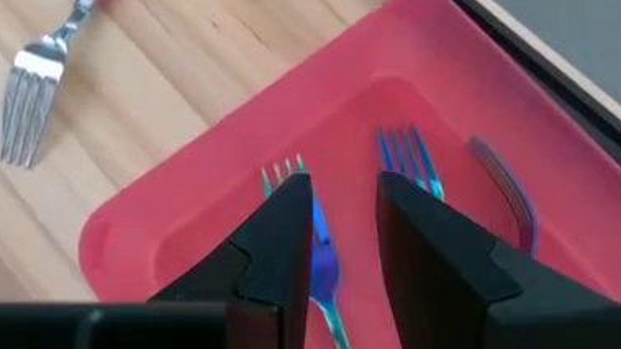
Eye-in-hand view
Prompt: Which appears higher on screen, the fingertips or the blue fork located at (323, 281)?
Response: the fingertips

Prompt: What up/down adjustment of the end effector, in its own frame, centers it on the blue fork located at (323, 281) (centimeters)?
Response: 11.0cm down

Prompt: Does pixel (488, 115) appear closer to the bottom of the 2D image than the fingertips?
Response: no

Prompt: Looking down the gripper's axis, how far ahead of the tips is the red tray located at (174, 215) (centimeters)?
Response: about 12.9cm

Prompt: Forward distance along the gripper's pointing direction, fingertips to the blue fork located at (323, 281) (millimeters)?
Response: about 107mm

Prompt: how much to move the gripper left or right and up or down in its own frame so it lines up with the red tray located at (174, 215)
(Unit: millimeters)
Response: 73mm to the left, 89mm down

